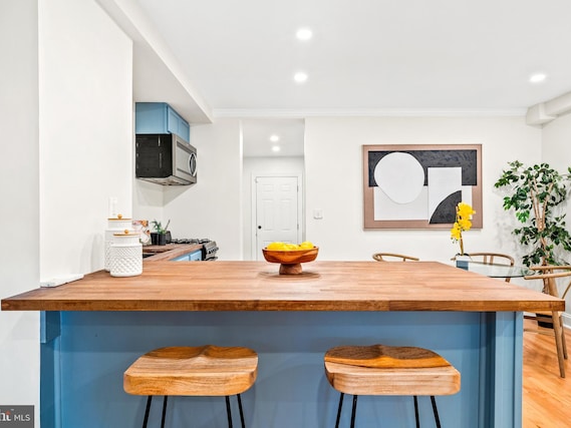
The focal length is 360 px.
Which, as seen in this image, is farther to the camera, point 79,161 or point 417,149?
point 417,149

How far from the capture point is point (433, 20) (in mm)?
2266

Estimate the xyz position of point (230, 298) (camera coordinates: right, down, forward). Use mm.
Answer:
(-185, 282, 1201)

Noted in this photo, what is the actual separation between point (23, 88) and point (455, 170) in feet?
13.5

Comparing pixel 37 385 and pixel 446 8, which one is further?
pixel 446 8

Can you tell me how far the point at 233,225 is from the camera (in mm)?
4259

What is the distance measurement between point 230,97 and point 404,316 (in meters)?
3.05

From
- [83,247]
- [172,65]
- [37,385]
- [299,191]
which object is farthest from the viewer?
[299,191]

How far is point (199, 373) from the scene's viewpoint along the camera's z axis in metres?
1.09

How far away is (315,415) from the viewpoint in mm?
1440

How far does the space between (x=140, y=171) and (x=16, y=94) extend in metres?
2.06

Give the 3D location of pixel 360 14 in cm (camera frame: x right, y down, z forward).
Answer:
(46, -122, 220)

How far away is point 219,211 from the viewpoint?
4271 mm

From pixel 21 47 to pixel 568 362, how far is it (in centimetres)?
413

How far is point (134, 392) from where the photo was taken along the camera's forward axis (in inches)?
42.4

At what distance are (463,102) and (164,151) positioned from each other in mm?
3199

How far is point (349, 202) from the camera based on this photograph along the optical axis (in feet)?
14.0

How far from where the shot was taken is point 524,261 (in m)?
4.06

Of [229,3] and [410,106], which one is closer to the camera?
[229,3]

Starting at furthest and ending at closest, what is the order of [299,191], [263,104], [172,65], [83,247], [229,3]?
[299,191], [263,104], [172,65], [229,3], [83,247]

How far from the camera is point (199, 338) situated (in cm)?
144

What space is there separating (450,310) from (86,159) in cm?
170

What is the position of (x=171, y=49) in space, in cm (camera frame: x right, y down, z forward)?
(-86, -123, 269)
